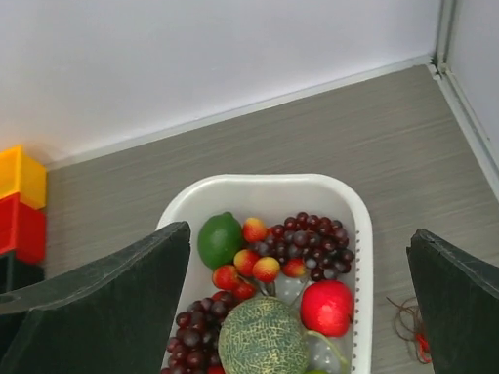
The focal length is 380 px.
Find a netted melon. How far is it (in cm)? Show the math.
Position in the image: (262, 344)
Endpoints: (219, 357), (305, 336)
Apparent size = √((305 - 219)² + (357 - 336)²) = 89 px
Actual size ≈ 10.6 cm
Depth = focal length · actual size / apparent size = 380 · 10.6 / 89 = 45.3 cm
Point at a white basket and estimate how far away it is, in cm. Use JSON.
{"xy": [269, 197], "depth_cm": 55.6}
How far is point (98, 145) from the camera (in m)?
0.829
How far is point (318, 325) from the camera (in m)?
0.495
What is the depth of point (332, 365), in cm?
50.6
